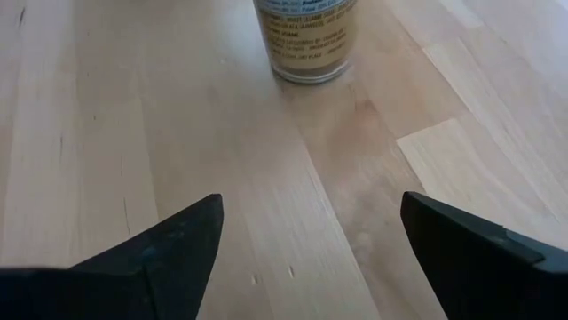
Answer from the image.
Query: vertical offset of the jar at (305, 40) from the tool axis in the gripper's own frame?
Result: Up by 62 millimeters.
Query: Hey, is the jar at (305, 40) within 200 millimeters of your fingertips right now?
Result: Yes.
